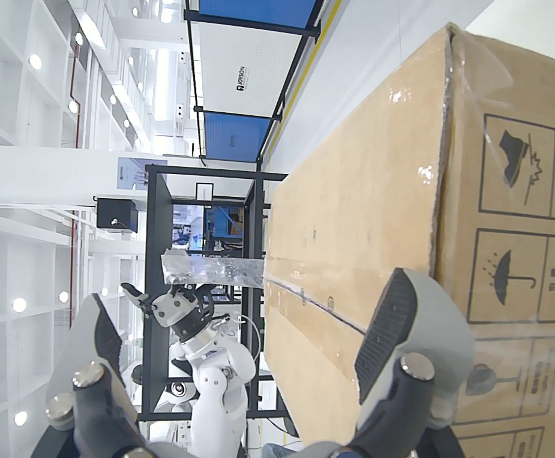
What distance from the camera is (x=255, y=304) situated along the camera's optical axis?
3.036ft

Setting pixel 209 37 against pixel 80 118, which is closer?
pixel 209 37

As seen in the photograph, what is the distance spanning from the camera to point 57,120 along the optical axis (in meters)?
4.06

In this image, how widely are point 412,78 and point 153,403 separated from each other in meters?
0.99

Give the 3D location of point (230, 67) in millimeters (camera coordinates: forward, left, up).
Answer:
(2857, 464, 1492)

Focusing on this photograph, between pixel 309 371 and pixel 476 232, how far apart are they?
0.528ft

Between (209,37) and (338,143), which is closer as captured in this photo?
(338,143)

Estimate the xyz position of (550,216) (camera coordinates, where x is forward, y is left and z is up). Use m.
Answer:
(0.109, -0.100, 0.004)

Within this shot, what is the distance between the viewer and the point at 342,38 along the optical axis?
2.18 metres

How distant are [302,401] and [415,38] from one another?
165.5 cm

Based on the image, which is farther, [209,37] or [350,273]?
[209,37]

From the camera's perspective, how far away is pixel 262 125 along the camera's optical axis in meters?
3.70

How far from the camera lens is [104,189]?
3.12 metres

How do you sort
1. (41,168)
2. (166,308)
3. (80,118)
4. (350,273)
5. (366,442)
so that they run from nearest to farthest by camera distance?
(366,442) → (350,273) → (166,308) → (41,168) → (80,118)

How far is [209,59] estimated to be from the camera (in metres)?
2.74

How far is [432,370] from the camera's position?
7.4 centimetres

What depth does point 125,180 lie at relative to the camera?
3177 mm

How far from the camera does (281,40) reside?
8.391ft

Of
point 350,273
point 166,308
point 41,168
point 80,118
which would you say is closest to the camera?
point 350,273

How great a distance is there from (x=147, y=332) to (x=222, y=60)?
8.811ft

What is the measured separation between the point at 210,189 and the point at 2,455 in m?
4.08

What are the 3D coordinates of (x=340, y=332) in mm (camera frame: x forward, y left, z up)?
(170, -36, -64)

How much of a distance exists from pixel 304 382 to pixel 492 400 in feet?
0.50
